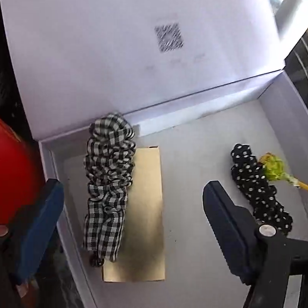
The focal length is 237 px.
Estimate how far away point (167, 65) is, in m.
0.164
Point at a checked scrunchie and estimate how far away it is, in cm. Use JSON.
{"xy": [110, 187], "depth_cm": 14.1}
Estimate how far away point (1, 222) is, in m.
0.118
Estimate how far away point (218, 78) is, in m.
0.172
